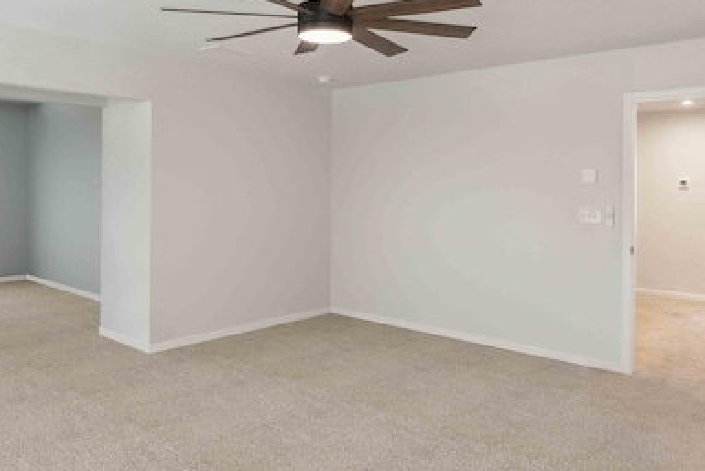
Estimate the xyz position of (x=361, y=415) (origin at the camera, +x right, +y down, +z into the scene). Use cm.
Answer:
(5, 109, 359)

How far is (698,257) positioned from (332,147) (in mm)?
4969

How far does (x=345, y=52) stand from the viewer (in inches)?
180

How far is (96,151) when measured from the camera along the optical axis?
6.92 metres

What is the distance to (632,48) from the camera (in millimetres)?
4396

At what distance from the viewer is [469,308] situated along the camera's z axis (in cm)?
539

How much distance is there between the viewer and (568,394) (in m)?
4.01

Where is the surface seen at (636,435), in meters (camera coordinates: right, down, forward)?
(1.60, 1.12, 3.37)

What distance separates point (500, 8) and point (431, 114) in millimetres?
2097

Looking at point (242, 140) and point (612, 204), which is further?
point (242, 140)

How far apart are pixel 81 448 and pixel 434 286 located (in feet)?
11.3

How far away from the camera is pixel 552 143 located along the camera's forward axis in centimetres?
484

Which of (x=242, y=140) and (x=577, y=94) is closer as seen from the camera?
(x=577, y=94)

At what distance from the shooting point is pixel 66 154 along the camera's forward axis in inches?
292

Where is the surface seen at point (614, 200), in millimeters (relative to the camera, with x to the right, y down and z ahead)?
(2017, -273, 4556)

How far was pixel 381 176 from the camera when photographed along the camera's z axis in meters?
6.00

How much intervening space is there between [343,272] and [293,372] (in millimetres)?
2142

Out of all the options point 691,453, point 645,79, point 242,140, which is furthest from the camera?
point 242,140

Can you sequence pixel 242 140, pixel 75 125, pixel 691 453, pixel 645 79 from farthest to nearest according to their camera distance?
pixel 75 125, pixel 242 140, pixel 645 79, pixel 691 453

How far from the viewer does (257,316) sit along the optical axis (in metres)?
5.75

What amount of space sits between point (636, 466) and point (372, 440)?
4.37ft

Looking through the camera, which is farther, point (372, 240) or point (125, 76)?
point (372, 240)

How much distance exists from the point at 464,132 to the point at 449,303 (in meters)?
1.59
